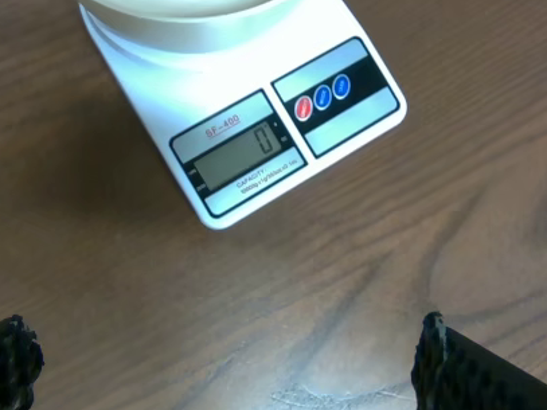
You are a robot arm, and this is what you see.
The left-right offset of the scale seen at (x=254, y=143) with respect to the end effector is 1.4cm to the right.
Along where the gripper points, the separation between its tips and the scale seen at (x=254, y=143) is 18.1cm.
